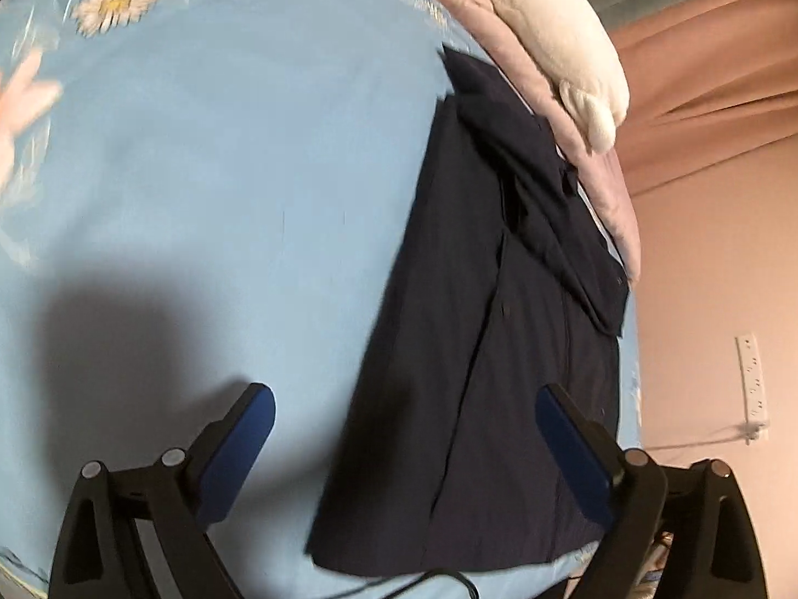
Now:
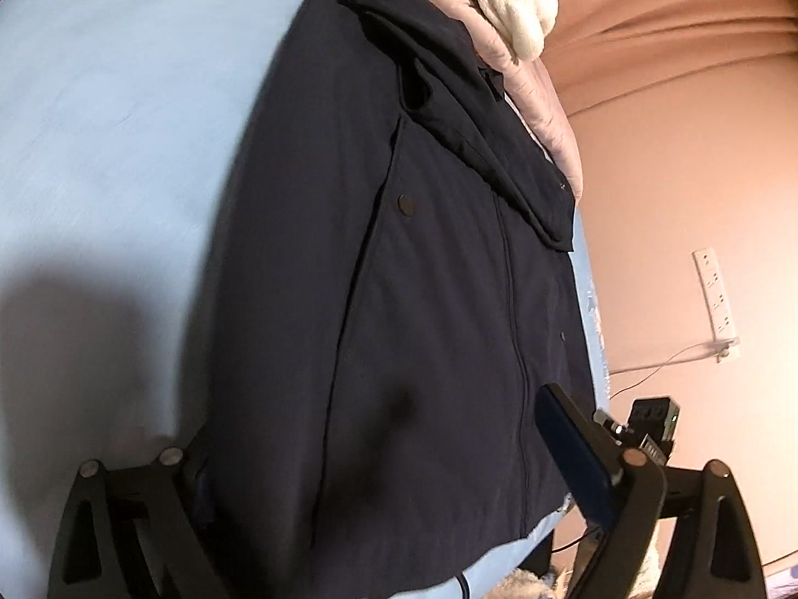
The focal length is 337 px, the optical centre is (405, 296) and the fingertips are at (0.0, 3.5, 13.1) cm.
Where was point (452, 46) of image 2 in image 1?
[545, 169]
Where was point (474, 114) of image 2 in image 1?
[555, 225]
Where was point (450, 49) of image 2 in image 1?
[542, 172]
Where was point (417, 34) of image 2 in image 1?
[518, 157]
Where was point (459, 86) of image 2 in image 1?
[546, 201]
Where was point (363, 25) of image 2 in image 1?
[477, 144]
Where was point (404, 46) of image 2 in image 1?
[507, 166]
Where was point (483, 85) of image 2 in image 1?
[563, 199]
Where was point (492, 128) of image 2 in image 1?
[567, 236]
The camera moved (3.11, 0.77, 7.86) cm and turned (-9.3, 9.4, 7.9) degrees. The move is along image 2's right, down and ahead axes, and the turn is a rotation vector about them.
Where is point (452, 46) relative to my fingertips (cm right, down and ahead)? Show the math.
Same point in image 1: (545, 169)
Lens distortion: too large to triangulate
Estimated depth ≈ 21.6 cm
Right of the camera ≈ 3.9 cm
Down from the camera ≈ -20.2 cm
Offset = (right, down, depth) - fingertips = (3.9, -20.2, 21.6) - (0.0, 3.5, 13.1) = (3.9, -23.7, 8.5) cm
Would the fingertips close on that exact spot? no
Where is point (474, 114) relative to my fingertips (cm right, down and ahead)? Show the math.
Same point in image 1: (555, 225)
Lens distortion: too large to triangulate
Estimated depth ≈ 25.9 cm
Right of the camera ≈ 6.1 cm
Down from the camera ≈ -15.8 cm
Offset = (right, down, depth) - fingertips = (6.1, -15.8, 25.9) - (0.0, 3.5, 13.1) = (6.1, -19.3, 12.8) cm
Would the fingertips close on that exact spot? no
